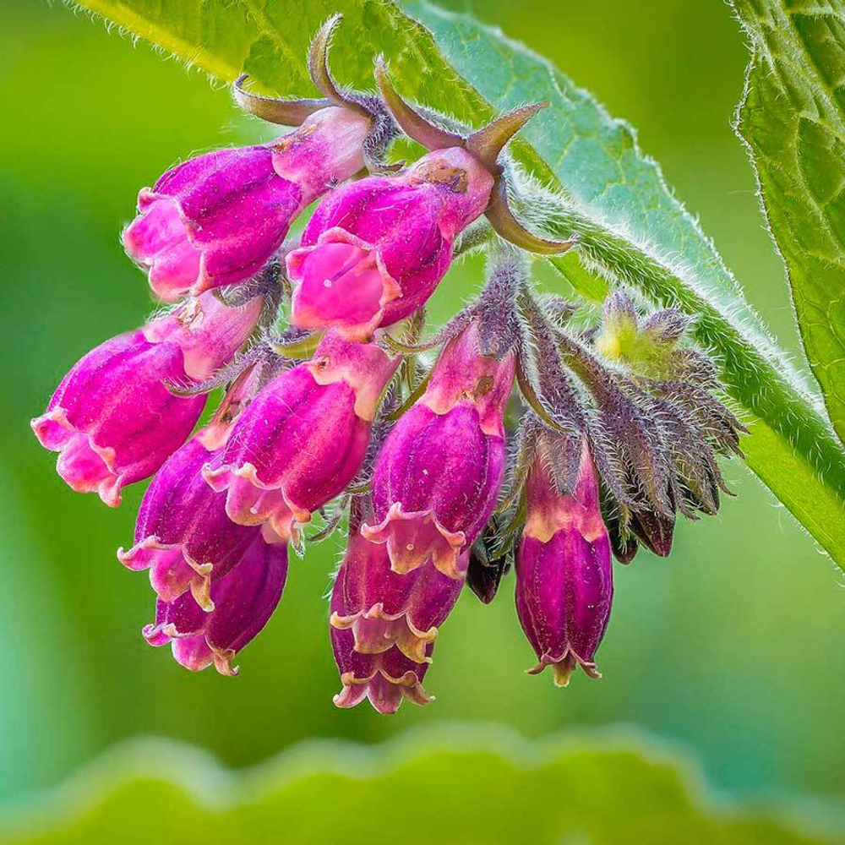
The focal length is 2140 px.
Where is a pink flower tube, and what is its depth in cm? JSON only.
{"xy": [443, 462], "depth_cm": 11.7}
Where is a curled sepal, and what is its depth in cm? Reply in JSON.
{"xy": [324, 70], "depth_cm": 12.4}
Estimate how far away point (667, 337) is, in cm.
13.1
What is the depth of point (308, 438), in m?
0.118
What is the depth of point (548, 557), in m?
0.125
